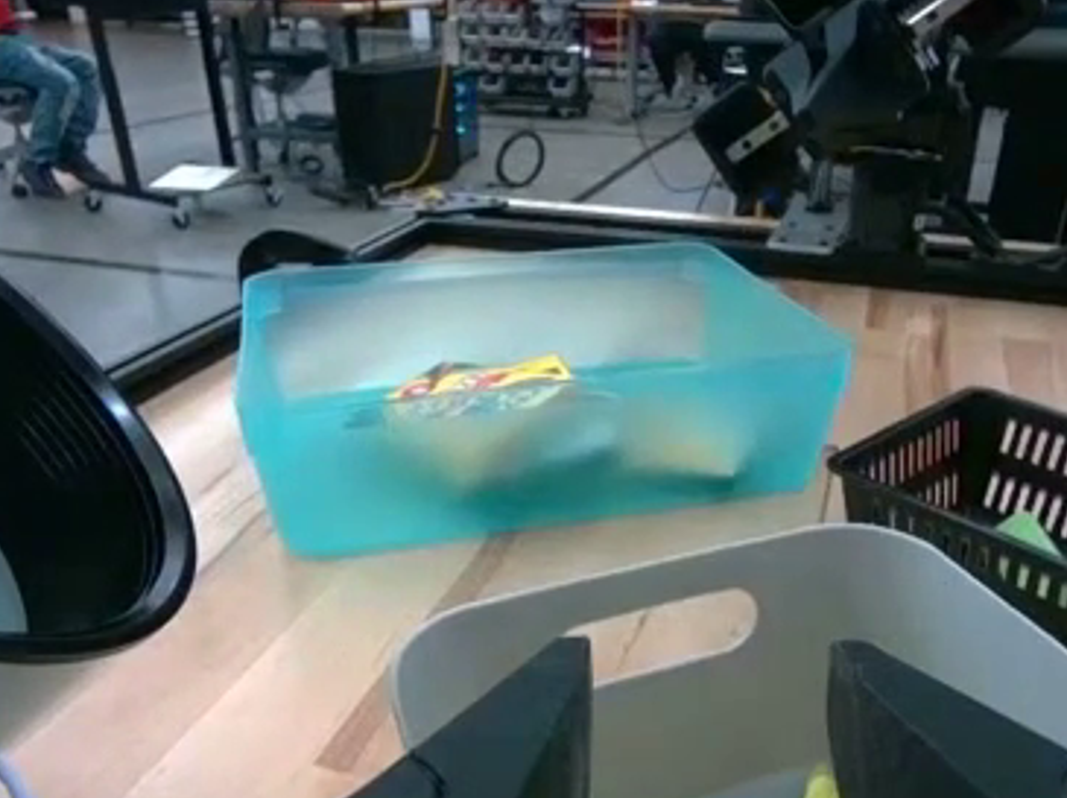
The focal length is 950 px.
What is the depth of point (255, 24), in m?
3.670
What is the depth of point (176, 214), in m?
3.397
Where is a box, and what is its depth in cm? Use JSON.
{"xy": [685, 419], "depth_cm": 43.6}
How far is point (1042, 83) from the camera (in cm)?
93.0
